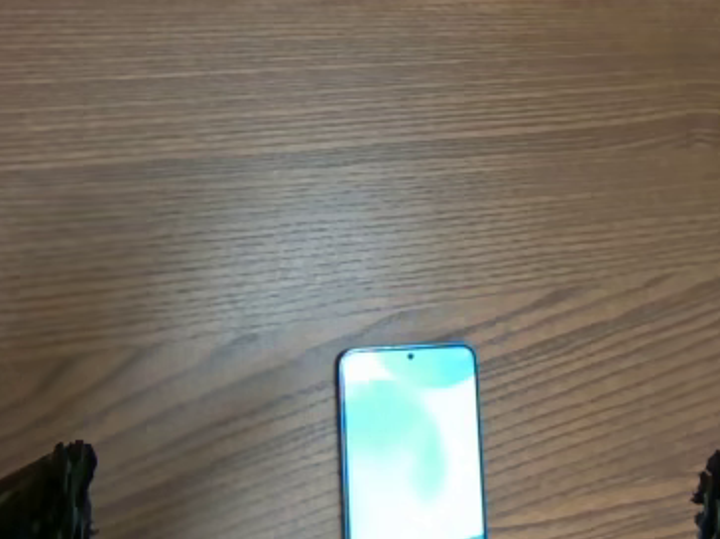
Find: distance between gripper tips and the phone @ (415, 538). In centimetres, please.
25.6 centimetres

